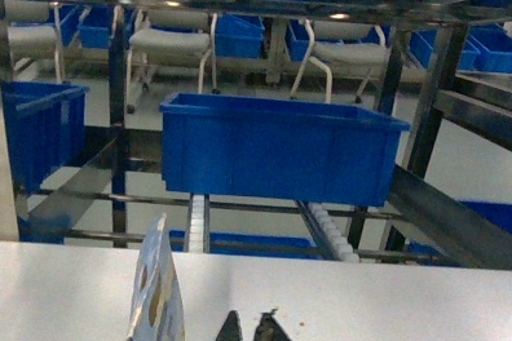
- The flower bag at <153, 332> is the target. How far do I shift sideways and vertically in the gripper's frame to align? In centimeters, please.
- left: 4.1 centimeters, down: 15.3 centimeters
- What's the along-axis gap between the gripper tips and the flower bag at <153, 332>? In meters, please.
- 0.157 meters
